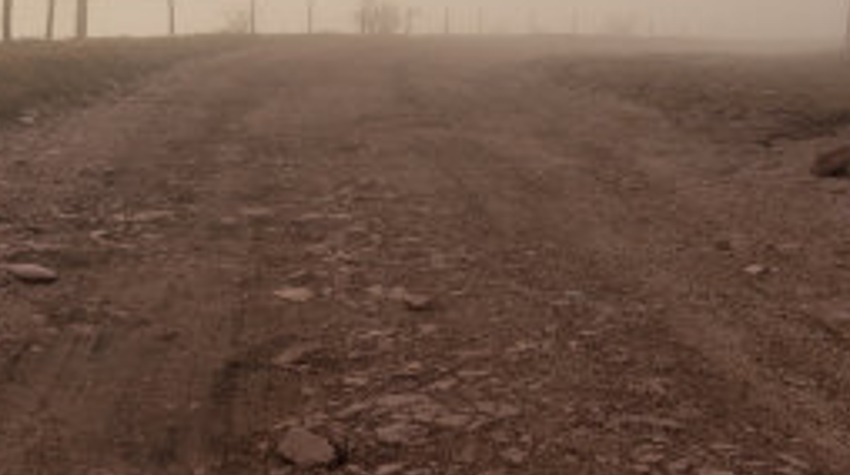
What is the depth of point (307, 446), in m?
5.41
